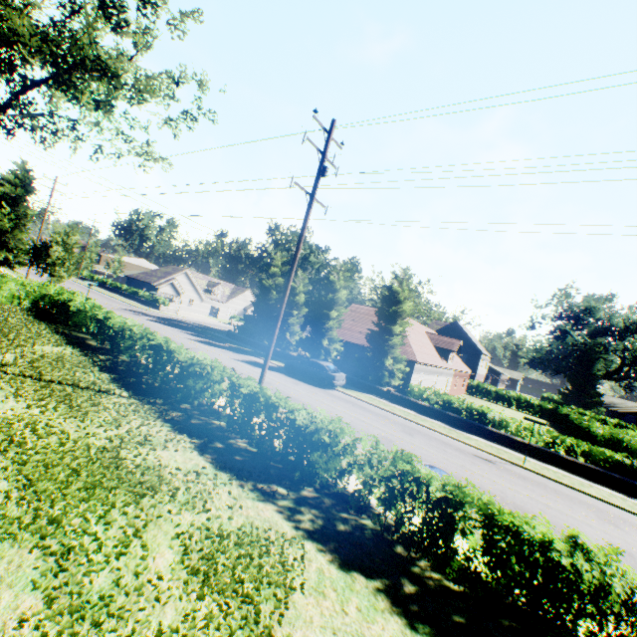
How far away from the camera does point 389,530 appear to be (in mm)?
7520

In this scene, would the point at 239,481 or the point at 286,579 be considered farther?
the point at 239,481

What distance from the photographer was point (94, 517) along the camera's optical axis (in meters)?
5.48

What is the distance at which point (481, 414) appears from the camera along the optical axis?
69.3 ft

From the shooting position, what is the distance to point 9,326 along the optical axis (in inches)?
619

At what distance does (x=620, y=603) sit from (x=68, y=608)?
7752 millimetres

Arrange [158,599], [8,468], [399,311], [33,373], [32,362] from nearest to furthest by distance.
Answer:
[158,599] → [8,468] → [33,373] → [32,362] → [399,311]

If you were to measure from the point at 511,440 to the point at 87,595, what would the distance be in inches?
853

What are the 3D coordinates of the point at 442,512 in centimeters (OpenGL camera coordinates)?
(252, -394, -648)

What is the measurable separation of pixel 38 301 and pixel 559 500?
3205 centimetres

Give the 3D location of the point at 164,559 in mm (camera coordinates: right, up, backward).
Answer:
(-2437, -3825, -5047)

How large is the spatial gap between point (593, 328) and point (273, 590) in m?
85.6

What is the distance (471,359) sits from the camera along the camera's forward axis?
175ft

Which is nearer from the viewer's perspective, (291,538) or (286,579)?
(286,579)

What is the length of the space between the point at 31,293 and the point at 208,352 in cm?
1246

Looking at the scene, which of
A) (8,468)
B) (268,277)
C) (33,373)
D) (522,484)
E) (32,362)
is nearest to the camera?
(8,468)

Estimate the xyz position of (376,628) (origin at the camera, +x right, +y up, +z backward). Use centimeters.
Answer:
(89, -474, -487)

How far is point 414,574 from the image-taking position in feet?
20.6

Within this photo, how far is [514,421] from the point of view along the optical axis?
2047cm

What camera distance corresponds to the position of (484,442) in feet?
62.5

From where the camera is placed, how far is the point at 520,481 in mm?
13914

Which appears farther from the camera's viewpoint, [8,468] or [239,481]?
[239,481]

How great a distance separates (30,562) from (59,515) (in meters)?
0.95
